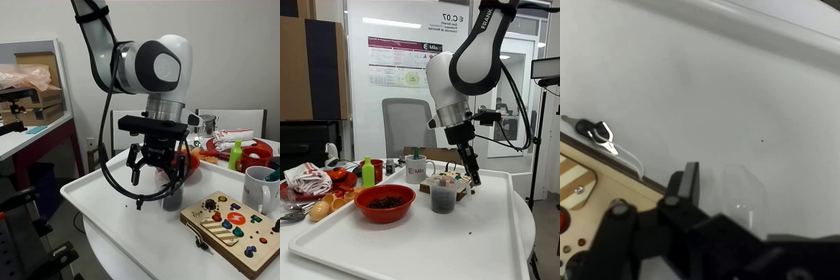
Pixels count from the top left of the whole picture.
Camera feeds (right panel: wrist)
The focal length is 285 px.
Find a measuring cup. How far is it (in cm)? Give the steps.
Pixel: (744, 190)
Edge pixels: (721, 201), (767, 201)
Apparent span = 767 − 721 = 46 px
Physical span ≈ 4.1 cm
Distance from the camera = focal length × physical span / apparent span = 285 × 4.1 / 46 = 25.4 cm
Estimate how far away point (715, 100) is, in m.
0.253
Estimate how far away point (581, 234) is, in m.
0.214
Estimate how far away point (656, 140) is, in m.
0.250
